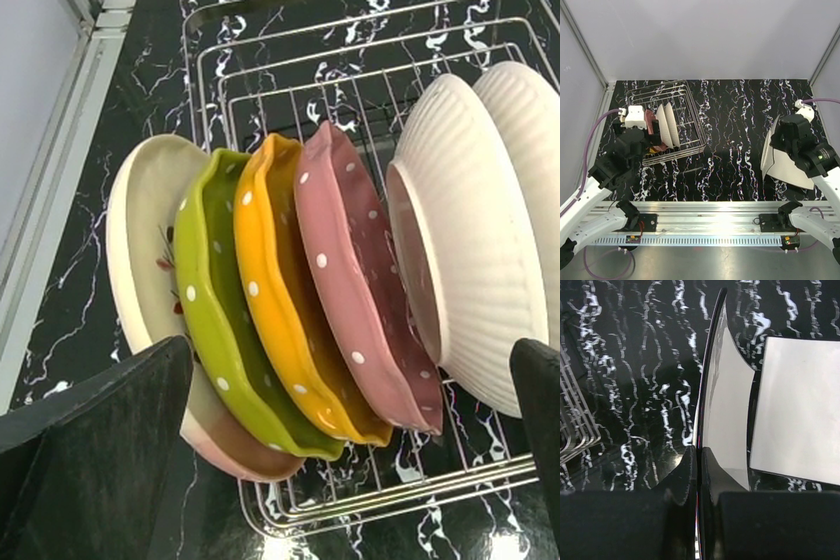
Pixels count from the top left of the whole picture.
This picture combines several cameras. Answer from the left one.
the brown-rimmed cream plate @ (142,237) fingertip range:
14.5cm
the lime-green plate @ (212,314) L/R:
Left
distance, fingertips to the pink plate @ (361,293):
9.9cm
